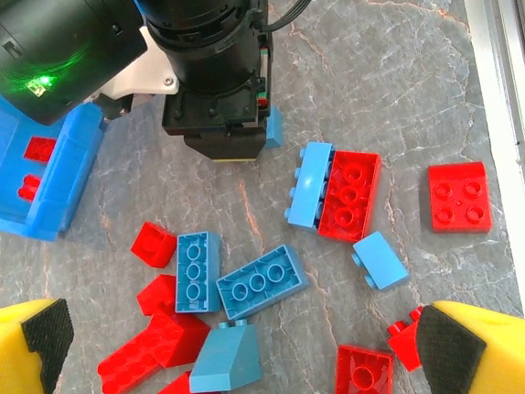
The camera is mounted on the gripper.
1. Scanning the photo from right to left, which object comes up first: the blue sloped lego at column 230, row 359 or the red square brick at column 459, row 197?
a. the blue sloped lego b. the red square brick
b
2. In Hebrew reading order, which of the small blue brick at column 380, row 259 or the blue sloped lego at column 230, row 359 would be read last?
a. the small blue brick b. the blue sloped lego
b
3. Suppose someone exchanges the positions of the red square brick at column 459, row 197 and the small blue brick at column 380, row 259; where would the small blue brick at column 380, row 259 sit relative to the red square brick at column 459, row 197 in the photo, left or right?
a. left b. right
b
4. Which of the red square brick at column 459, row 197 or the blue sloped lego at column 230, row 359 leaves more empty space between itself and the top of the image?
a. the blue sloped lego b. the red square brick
a
